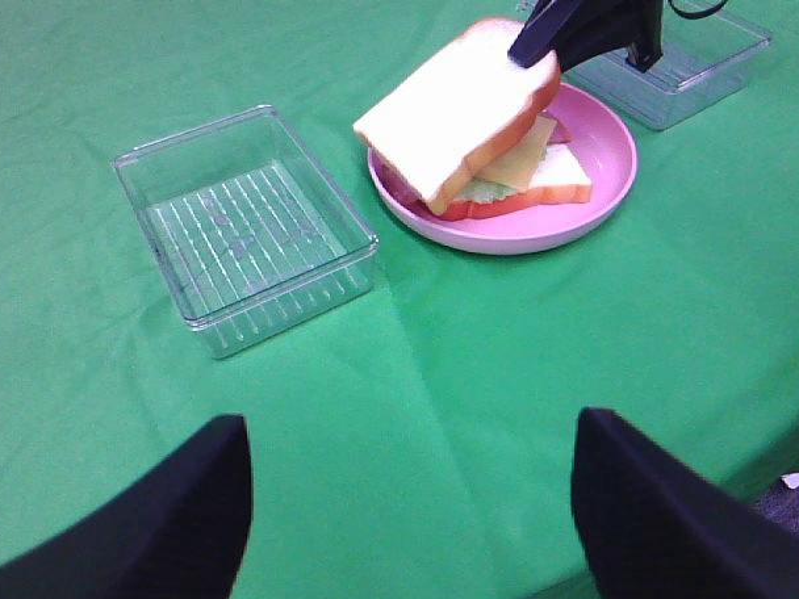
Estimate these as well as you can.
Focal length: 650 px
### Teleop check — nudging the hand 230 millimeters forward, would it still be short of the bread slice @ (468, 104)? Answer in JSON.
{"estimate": true}

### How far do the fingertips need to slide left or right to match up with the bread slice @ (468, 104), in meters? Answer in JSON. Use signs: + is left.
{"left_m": -0.046}

